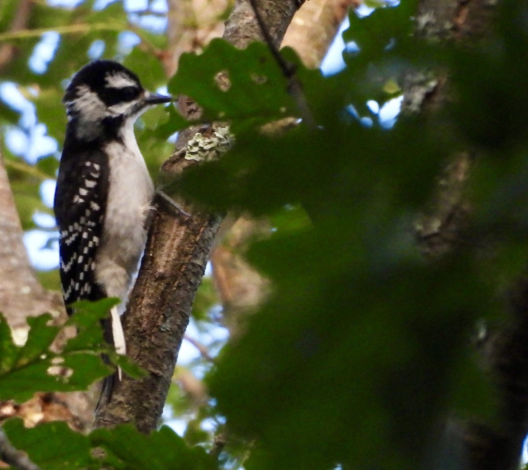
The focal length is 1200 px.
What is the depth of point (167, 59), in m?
0.643
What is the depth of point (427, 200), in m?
0.234
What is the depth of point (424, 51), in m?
0.234
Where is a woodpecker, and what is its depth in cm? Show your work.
Pixel: (104, 189)
Opposite edges: (101, 395), (106, 60)
Apparent size = √((106 - 101)² + (395 - 60)²) = 335 px
Actual size ≈ 15.0 cm
Depth = focal length × actual size / apparent size = 1200 × 15.0 / 335 = 53.7 cm
